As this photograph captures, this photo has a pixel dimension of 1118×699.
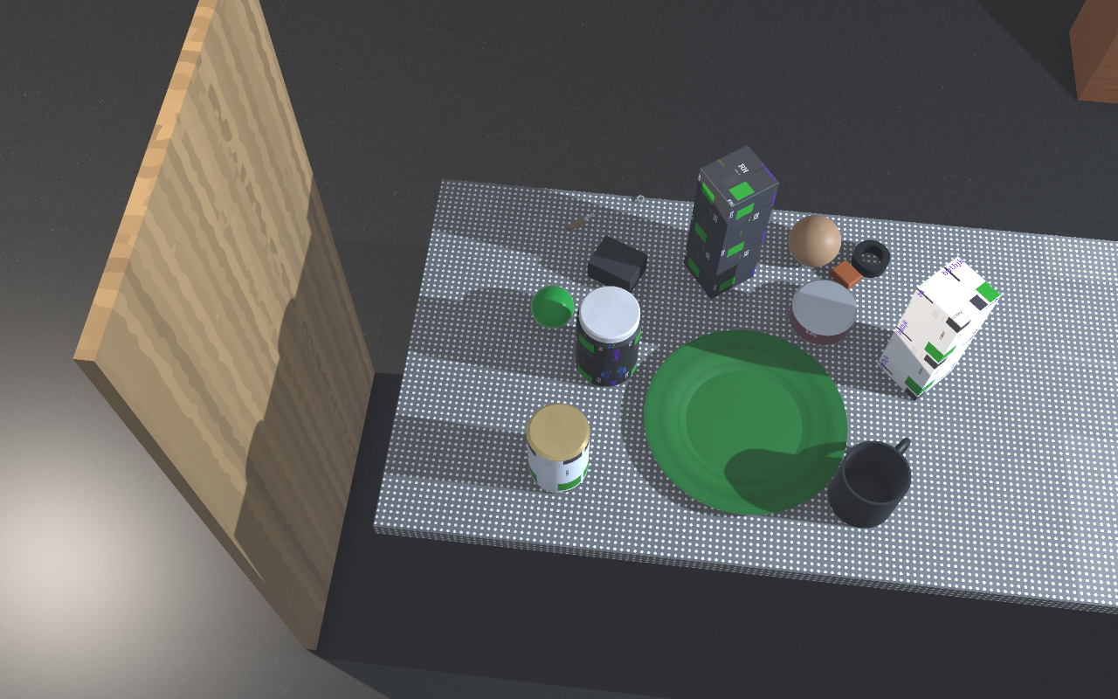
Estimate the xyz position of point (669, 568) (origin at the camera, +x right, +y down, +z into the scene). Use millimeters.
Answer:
(198, 393, 2074)

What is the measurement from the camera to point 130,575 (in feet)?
6.785

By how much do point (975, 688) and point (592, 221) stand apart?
3.511ft

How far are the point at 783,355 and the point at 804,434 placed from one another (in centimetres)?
11.1

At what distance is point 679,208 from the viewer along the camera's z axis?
162.3cm

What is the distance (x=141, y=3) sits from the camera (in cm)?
272.0

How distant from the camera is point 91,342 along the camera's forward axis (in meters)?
1.058

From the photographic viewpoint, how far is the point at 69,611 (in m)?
2.037

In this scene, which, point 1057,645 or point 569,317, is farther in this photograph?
point 1057,645

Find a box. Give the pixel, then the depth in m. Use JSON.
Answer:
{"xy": [729, 220], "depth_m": 1.390}

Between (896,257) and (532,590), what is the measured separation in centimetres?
88.8

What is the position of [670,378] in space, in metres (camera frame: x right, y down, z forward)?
(0.143, 0.038, 1.482)

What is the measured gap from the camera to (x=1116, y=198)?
2.454m

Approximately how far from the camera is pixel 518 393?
148.7 centimetres

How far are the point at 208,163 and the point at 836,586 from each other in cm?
133.4

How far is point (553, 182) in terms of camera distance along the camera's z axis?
8.120 feet

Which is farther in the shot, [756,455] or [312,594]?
[312,594]

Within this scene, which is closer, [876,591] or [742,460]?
[742,460]
